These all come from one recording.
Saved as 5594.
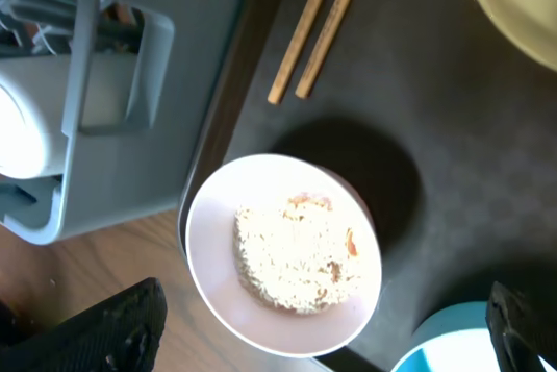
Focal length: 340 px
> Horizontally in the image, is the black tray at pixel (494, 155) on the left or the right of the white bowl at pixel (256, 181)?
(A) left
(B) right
B
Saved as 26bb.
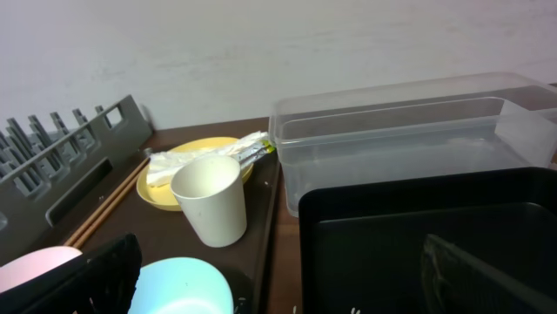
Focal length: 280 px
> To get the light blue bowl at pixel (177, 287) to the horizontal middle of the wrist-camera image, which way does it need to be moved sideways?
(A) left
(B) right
B
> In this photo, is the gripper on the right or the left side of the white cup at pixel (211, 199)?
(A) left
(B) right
B
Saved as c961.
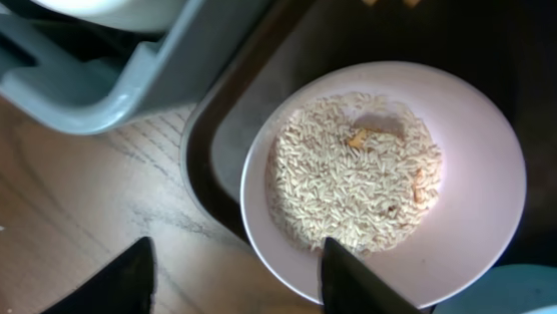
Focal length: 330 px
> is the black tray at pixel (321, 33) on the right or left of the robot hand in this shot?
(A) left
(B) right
B
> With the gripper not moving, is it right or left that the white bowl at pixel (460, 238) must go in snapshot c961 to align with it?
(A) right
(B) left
B
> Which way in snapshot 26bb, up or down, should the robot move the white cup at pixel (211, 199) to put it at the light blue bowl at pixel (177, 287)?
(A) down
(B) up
A
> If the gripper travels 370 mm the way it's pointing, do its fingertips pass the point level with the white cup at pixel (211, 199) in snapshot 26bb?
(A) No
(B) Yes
B
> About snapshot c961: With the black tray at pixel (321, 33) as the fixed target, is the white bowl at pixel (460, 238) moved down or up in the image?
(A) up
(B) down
A
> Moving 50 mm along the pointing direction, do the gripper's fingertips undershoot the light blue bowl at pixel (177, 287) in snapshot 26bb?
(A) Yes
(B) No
A
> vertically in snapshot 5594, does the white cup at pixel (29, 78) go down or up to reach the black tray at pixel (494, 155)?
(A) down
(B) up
A
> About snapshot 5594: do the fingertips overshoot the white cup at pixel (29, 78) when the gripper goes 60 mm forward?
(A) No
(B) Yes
A
